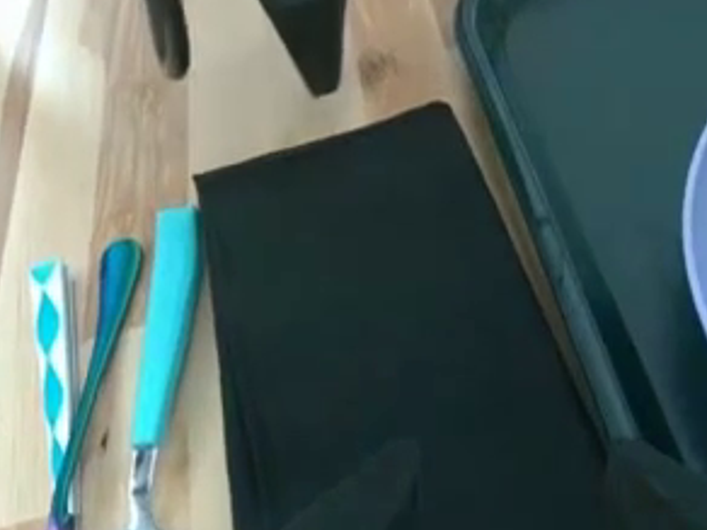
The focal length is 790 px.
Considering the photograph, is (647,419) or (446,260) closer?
(647,419)

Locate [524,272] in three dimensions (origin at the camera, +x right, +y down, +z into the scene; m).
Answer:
(0.065, 0.003, 0.295)

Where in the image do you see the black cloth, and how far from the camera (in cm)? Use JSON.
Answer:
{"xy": [391, 405], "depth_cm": 27.5}

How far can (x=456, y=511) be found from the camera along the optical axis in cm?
24.5

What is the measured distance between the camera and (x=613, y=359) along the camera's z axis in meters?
0.261

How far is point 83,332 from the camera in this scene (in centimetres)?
33.8

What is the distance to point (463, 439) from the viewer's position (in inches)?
10.21

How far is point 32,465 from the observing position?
304mm

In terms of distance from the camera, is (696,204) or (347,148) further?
(347,148)

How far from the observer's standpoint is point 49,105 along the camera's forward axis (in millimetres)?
451

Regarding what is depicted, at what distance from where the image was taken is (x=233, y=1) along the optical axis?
0.467 metres

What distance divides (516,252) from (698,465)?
0.350ft

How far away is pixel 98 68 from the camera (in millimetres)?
460

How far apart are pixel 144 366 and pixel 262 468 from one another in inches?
2.60

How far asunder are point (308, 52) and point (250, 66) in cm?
10.3

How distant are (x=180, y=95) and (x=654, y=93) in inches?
9.26

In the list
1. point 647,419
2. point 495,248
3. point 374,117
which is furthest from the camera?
point 374,117

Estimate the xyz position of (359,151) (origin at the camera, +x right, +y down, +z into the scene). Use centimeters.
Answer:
(0.4, -5.0, 35.7)
